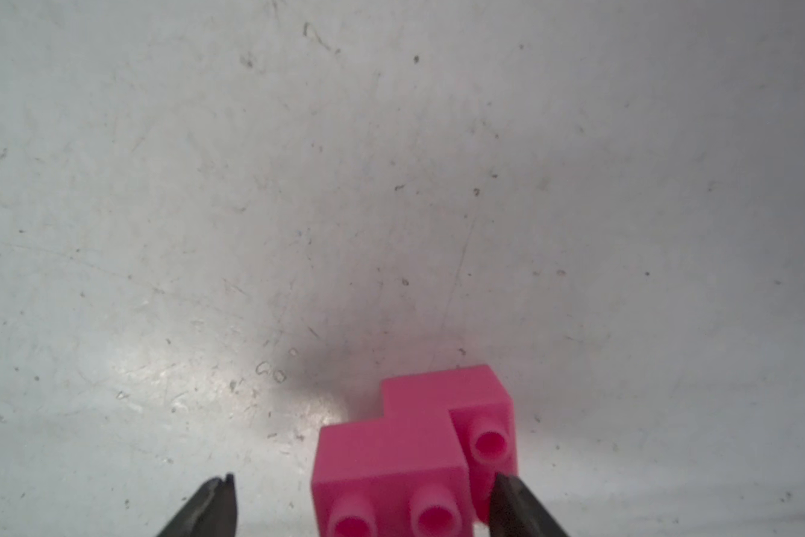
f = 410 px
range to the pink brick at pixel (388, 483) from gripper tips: 2.1 centimeters
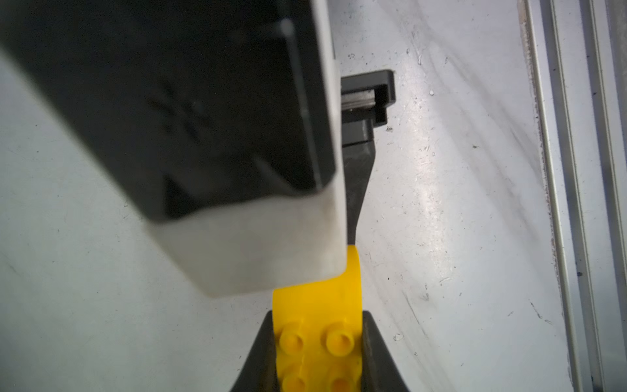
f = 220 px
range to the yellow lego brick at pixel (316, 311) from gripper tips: 2.5 centimeters
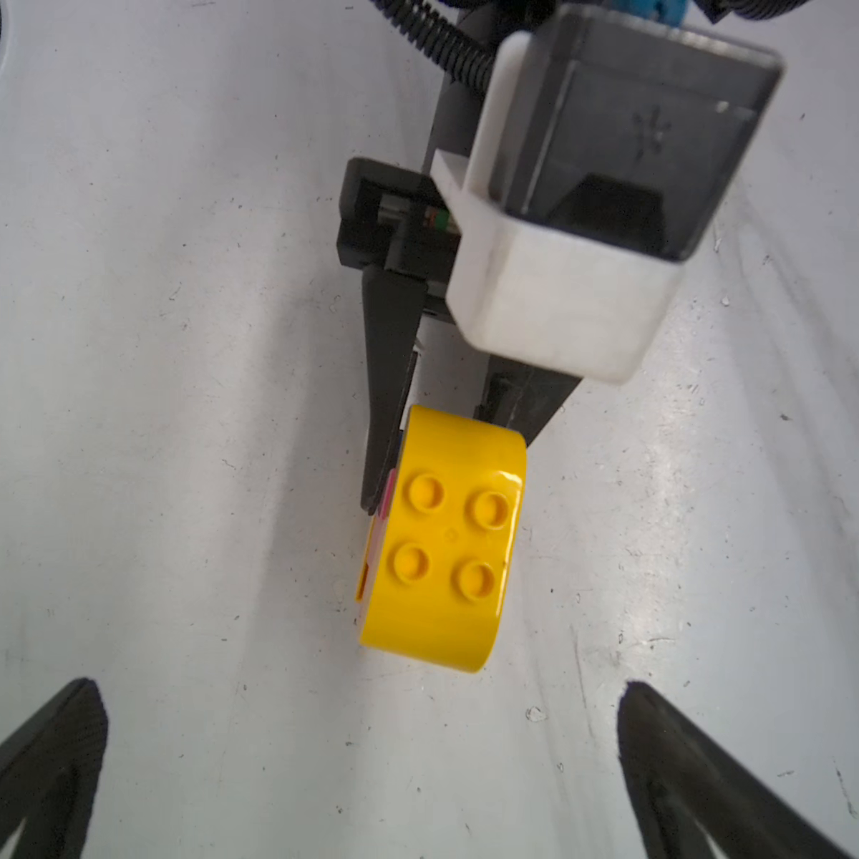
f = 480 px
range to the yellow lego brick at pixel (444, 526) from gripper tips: 4.5 centimeters
